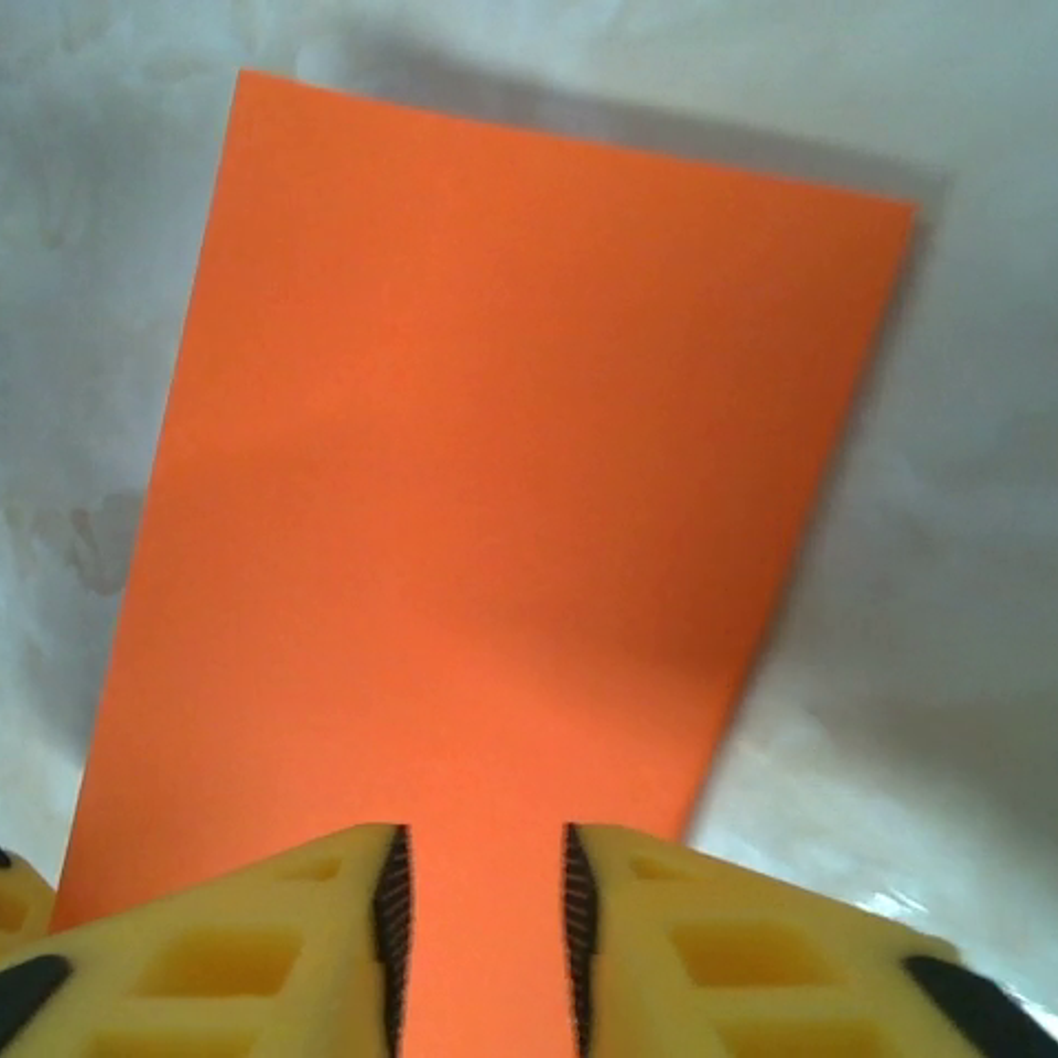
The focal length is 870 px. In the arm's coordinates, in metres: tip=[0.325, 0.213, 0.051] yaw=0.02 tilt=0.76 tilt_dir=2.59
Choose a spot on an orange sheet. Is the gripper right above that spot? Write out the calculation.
Orange sheet: at (514, 386)
Where the gripper would land: (647, 775)
Gap right in the picture ≈ -0.017 m
Gap up in the picture ≈ 0.054 m
Picture right, in the arm's axes = (cos(yaw), sin(yaw)) = (cos(0.02), sin(0.02)) = (1.000, 0.020)
Picture up, in the arm's axes = (-sin(yaw), cos(yaw)) = (-0.020, 1.000)
Move = gap right · picture right + gap up · picture up = -0.017 · (1.000, 0.020) + 0.054 · (-0.020, 1.000) = (-0.018, 0.054) m
Goal = tip + move = (0.325, 0.213) + (-0.018, 0.054) = (0.307, 0.267) m
Length of the move = √((-0.018)² + 0.054²) = 0.057 m
Lined up (within 0.02 m)? 0.057 ≥ 0.02, so no
